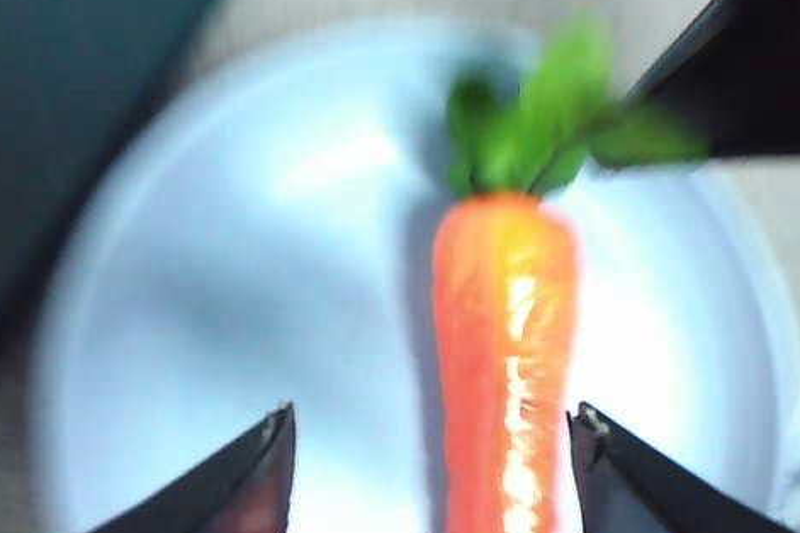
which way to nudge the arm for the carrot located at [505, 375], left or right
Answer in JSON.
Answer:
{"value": "right"}
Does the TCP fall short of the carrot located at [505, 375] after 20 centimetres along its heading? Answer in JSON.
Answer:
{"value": false}
